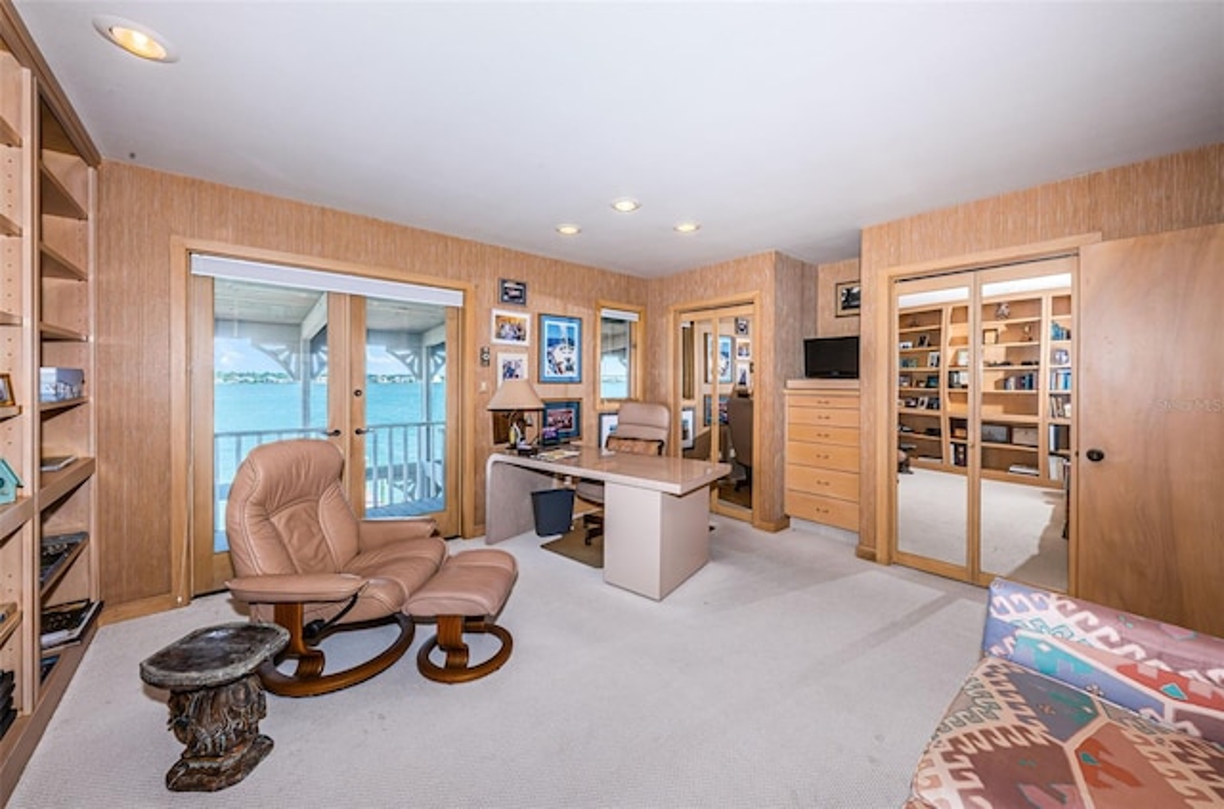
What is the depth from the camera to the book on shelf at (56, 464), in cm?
239.5
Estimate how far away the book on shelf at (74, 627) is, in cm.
228.3
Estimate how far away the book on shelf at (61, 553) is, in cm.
233.0
